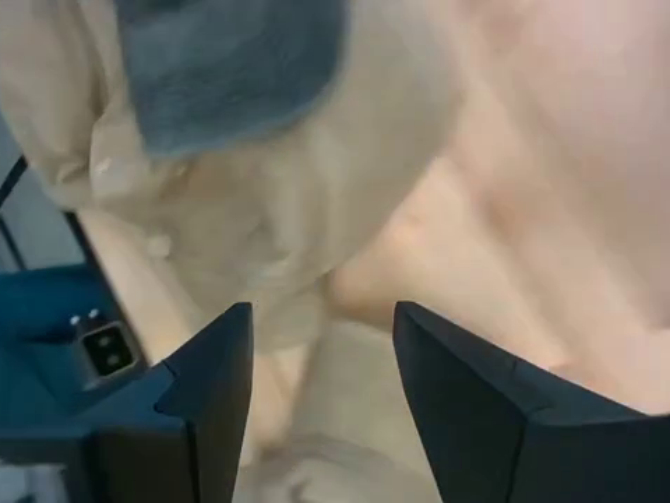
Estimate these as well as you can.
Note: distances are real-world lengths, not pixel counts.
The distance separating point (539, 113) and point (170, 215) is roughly 0.220m.
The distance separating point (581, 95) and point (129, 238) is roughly 0.348m.
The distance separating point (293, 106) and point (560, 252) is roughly 0.156m.
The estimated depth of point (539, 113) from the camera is 0.238m.
